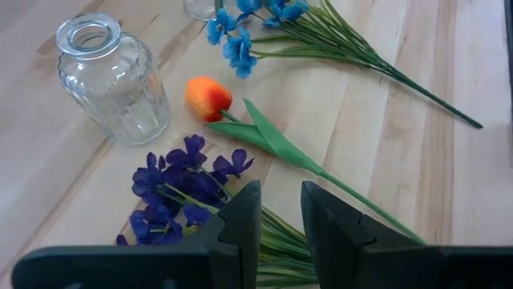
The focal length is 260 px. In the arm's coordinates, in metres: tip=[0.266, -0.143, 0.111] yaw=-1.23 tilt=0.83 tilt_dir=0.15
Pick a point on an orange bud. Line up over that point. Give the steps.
Orange bud: pixel (207, 96)
Going straight down, the gripper lands at: (244, 231)
Gap right in the picture ~ -0.039 m
Gap up in the picture ~ 0.108 m
Picture right, in the arm's axes = (cos(yaw), sin(yaw)) = (cos(-1.23), sin(-1.23)) = (0.334, -0.942)
Picture up, in the arm's axes = (-sin(yaw), cos(yaw)) = (0.942, 0.334)
Move = gap right * picture right + gap up * picture up = -0.039 * (0.334, -0.942) + 0.108 * (0.942, 0.334) = (0.089, 0.073) m
Goal = tip + move = (0.266, -0.143) + (0.089, 0.073) = (0.355, -0.070) m
Distance to move = sqrt(0.089**2 + 0.073**2) = 0.115 m
Already lined up (within 0.02 m)? 0.115 >= 0.02, so no
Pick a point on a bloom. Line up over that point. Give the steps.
Bloom: pixel (223, 24)
Going straight down, the gripper lands at: (244, 231)
Gap right in the picture ~ -0.031 m
Gap up in the picture ~ 0.182 m
Picture right, in the arm's axes = (cos(yaw), sin(yaw)) = (cos(-1.23), sin(-1.23)) = (0.334, -0.942)
Picture up, in the arm's axes = (-sin(yaw), cos(yaw)) = (0.942, 0.334)
Move = gap right * picture right + gap up * picture up = -0.031 * (0.334, -0.942) + 0.182 * (0.942, 0.334) = (0.161, 0.090) m
Goal = tip + move = (0.266, -0.143) + (0.161, 0.090) = (0.427, -0.053) m
Distance to move = sqrt(0.161**2 + 0.090**2) = 0.184 m
Already lined up (within 0.02 m)? 0.184 >= 0.02, so no
